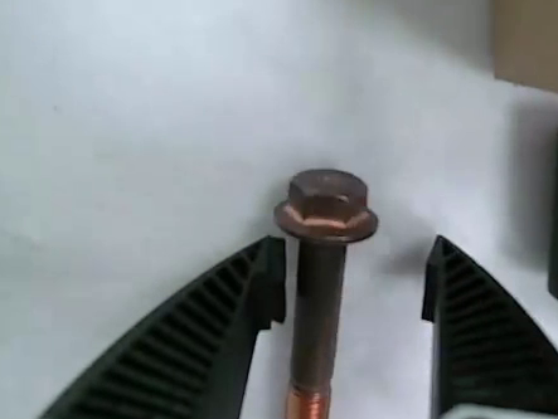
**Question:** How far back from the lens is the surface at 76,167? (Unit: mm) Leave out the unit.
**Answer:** 131

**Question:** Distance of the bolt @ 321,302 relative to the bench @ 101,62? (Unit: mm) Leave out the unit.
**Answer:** 70

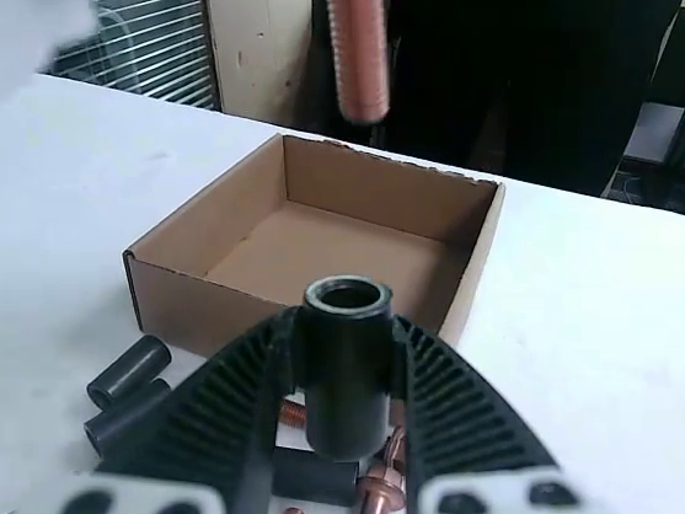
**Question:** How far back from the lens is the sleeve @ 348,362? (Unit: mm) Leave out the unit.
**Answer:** 119

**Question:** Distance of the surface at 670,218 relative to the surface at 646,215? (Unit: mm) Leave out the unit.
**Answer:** 18

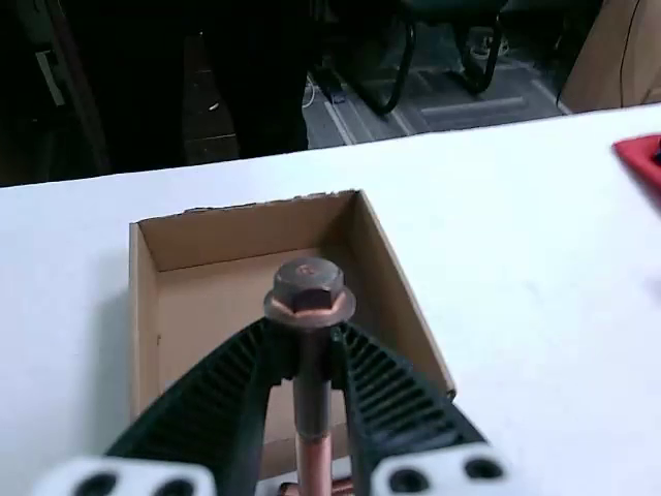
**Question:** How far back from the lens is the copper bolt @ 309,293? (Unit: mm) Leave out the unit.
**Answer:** 114

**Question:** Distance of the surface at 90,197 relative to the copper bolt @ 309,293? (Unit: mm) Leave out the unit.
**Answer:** 325

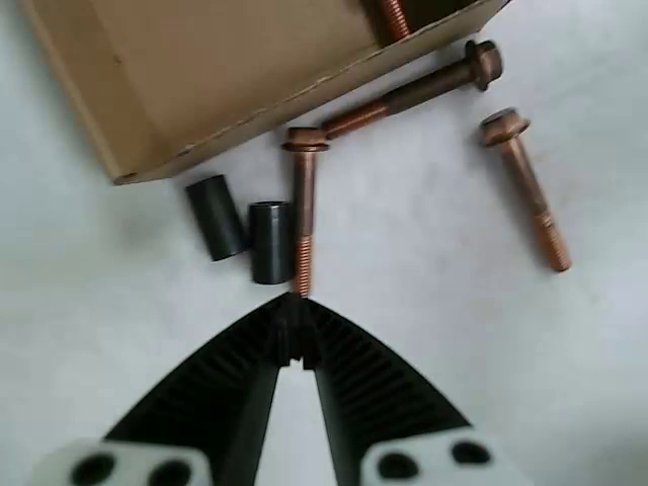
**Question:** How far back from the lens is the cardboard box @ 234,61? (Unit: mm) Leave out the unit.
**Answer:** 201

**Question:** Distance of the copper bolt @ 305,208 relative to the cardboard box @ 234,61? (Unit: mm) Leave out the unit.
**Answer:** 71

